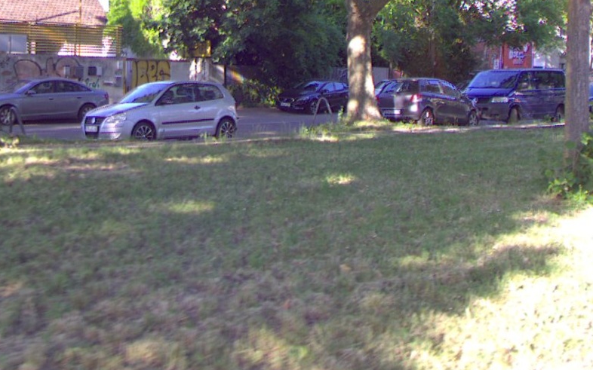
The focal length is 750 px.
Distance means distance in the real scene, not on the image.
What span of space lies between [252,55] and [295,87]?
4654 millimetres

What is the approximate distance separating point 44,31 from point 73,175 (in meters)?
19.9

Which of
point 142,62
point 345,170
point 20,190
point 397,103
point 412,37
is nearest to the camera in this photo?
point 20,190

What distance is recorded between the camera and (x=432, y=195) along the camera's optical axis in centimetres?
862

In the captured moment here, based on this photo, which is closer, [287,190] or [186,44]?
[287,190]

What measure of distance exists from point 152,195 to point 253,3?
27.0m

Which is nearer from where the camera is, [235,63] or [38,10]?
[38,10]

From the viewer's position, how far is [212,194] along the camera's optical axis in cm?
770

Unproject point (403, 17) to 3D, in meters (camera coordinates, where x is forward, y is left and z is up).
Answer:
(39.04, -5.37, 8.24)

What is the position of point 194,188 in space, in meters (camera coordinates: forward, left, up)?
(8.15, 1.11, -0.05)

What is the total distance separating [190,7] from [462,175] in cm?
2538

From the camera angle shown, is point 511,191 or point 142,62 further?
point 142,62

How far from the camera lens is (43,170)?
27.6 ft

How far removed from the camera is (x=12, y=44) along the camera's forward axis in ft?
82.9

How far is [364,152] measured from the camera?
11664 millimetres

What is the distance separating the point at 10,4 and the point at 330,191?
22855 mm

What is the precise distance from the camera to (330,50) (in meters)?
36.5

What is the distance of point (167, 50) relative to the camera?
3184 cm

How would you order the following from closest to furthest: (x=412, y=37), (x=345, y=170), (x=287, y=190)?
1. (x=287, y=190)
2. (x=345, y=170)
3. (x=412, y=37)

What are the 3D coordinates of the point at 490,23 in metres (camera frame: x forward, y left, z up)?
(41.21, -10.04, 8.25)

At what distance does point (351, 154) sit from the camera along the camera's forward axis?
1162 cm

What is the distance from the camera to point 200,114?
1665 cm

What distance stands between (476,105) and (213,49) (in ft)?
39.0
